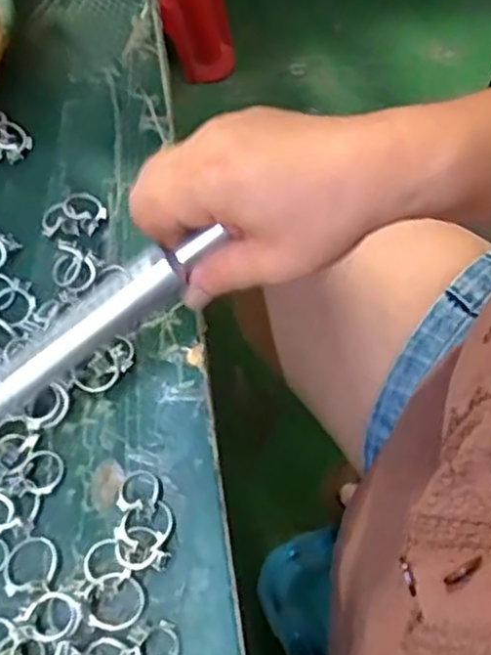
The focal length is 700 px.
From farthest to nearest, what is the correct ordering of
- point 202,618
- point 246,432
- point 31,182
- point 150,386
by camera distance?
point 246,432, point 31,182, point 150,386, point 202,618

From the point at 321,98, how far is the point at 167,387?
1096mm

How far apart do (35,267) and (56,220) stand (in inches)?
1.01

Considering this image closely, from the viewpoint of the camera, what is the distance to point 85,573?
312 mm

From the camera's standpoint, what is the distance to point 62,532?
1.062 ft

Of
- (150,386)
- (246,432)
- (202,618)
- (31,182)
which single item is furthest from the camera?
(246,432)

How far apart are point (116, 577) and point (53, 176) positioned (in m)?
0.20

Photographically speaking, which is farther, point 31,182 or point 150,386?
point 31,182

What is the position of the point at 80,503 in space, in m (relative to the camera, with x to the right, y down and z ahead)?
(-0.071, 0.077, 0.328)

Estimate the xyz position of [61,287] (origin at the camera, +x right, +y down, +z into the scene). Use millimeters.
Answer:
(-87, -20, 357)

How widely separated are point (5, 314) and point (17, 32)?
0.17 metres

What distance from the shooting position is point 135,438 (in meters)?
0.34

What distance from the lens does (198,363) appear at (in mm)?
345

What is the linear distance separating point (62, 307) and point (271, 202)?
5.03 inches

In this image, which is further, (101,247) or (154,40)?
(154,40)

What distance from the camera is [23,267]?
14.60 inches

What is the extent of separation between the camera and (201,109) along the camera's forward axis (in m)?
1.28

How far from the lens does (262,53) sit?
1.36 metres

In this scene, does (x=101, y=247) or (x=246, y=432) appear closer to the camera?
(x=101, y=247)

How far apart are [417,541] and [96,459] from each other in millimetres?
160

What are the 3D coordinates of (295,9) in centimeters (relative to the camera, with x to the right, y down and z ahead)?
(9.7, -60.3, 129.0)

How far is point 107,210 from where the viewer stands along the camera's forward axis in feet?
1.22

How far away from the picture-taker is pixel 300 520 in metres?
1.07
